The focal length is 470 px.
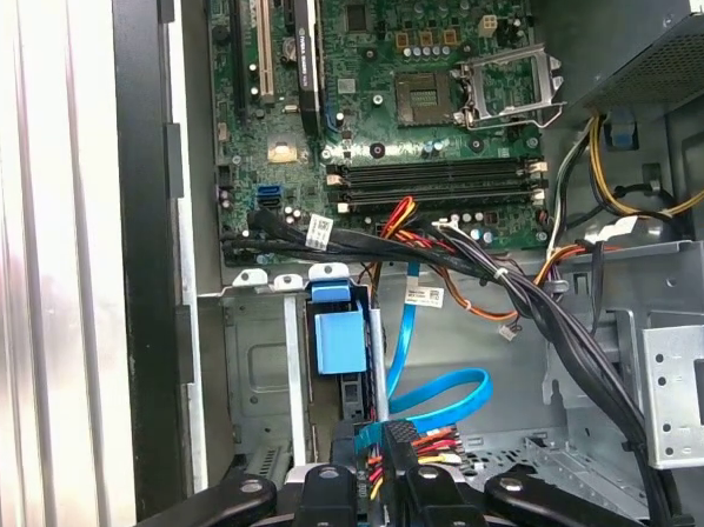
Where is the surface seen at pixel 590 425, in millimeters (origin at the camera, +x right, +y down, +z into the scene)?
(164, 112, 324)

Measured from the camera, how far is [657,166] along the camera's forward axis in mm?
370

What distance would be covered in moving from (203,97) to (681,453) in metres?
0.33

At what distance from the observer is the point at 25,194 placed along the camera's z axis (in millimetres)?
351

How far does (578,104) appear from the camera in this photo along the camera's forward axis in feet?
1.06

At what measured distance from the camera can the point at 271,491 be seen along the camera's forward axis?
0.10 metres

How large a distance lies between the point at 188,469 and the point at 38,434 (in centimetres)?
23.9

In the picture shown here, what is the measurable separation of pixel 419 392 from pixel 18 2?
42.0 cm

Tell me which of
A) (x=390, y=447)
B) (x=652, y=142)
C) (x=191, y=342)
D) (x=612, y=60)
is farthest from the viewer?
(x=652, y=142)

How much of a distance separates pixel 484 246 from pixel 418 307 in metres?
0.07

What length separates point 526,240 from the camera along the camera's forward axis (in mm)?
353

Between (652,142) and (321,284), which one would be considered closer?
(321,284)

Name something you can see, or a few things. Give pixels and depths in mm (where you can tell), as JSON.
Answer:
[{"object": "light-blue flat cable", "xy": [437, 387]}, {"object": "open processor socket", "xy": [509, 82], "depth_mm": 358}, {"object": "green motherboard", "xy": [425, 71], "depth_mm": 355}]

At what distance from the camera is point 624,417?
23.2 cm

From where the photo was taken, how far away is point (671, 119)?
371mm

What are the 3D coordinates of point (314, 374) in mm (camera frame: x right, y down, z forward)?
(-16, 49, 205)

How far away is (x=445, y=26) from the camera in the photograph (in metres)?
0.36

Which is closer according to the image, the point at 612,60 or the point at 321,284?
the point at 321,284
